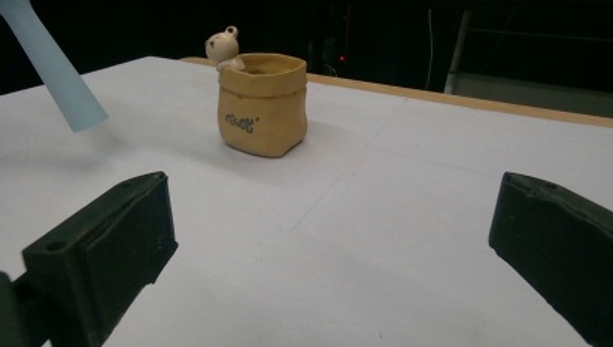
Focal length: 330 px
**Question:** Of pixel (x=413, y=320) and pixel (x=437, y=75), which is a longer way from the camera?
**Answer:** pixel (x=437, y=75)

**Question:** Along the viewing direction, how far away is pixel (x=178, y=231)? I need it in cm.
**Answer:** 21.7 cm

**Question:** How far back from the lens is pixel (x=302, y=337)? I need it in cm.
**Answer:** 15.6 cm

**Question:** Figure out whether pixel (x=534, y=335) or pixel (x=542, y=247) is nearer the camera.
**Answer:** pixel (x=542, y=247)

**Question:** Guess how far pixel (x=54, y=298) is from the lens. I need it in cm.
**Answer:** 5.4 cm

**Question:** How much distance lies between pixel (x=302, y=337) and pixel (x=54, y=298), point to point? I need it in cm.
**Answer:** 12.4 cm

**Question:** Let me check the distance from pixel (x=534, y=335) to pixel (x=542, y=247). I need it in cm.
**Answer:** 11.4 cm

